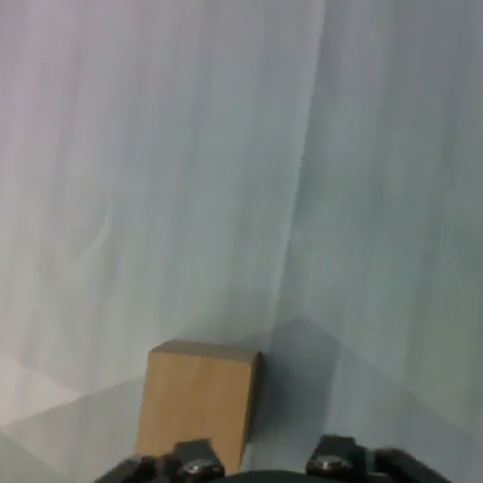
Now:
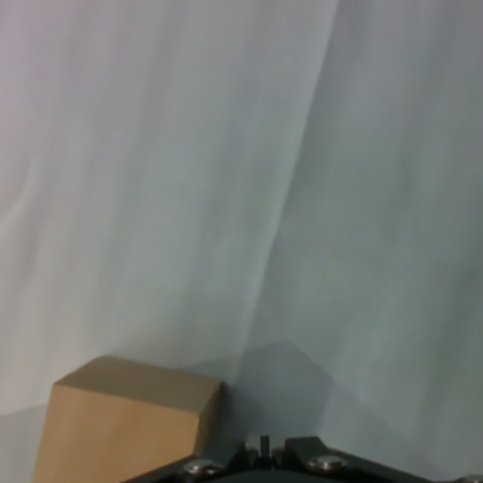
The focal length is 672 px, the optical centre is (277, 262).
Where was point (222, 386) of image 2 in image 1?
[260, 356]
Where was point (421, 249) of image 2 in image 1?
[395, 241]
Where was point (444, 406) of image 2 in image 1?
[423, 354]
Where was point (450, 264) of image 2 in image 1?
[417, 250]
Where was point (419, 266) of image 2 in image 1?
[395, 253]
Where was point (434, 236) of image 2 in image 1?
[403, 231]
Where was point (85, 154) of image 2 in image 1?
[146, 194]
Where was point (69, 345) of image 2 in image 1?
[145, 334]
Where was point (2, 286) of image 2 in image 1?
[92, 296]
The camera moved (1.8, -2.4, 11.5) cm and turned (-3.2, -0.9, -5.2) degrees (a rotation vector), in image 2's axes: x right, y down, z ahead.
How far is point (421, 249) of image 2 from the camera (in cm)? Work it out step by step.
In image 1: (395, 241)
Lens distortion: small
Corrected for the turn = (395, 241) rotated by (3.2, 0.9, 5.2) degrees = (409, 215)
Shift in y = 215 - 249 = -34 px
Pixels from centre = 215 - 262 = -47 px
Depth = (focal length * move down - pixels from centre * move ahead) / shift = (672 * (-2.4) - (-47) * 11.5) / (-34) = (-1612.8 - (-540.5)) / (-34) = -1072.3 / (-34) = 31.5 cm
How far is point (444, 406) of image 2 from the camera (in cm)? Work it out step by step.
In image 1: (423, 354)
Lens distortion: small
Corrected for the turn = (423, 354) rotated by (3.2, 0.9, 5.2) degrees = (426, 330)
Shift in y = 330 - 406 = -76 px
Pixels from centre = 330 - 262 = 68 px
Depth = (focal length * move down - pixels from centre * move ahead) / shift = (672 * (-2.4) - 68 * 11.5) / (-76) = (-1612.8 - 782) / (-76) = -2394.8 / (-76) = 31.5 cm
